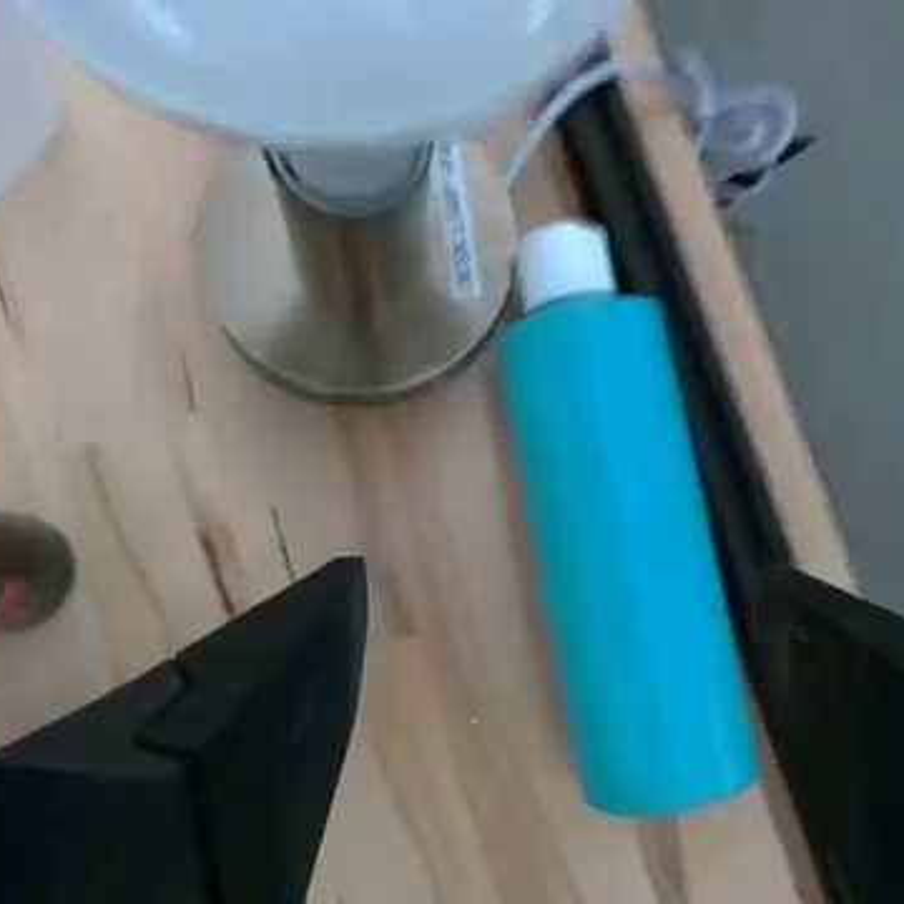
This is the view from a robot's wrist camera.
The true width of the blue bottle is 5 centimeters.
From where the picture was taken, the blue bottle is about 21 centimeters away.
